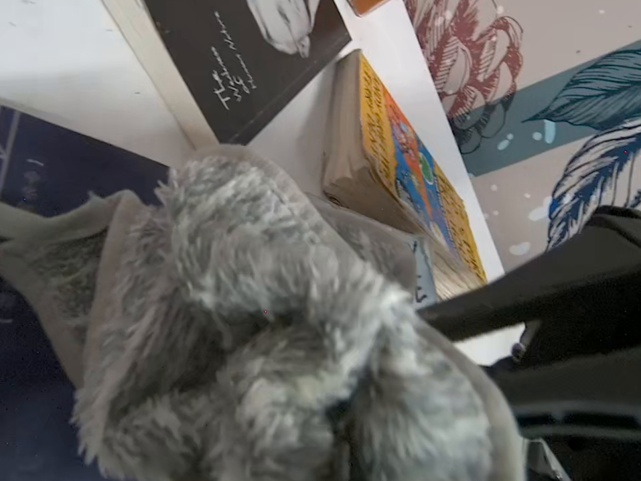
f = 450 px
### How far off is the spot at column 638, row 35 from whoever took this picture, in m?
Approximately 0.543 m

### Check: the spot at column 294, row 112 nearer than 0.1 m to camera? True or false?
False

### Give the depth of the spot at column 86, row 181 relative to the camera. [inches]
Approximately 5.7 in

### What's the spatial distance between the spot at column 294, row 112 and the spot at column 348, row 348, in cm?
Approximately 23.0 cm

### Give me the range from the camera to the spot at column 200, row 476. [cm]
Approximately 8.5 cm

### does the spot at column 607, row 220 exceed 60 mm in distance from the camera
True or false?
True

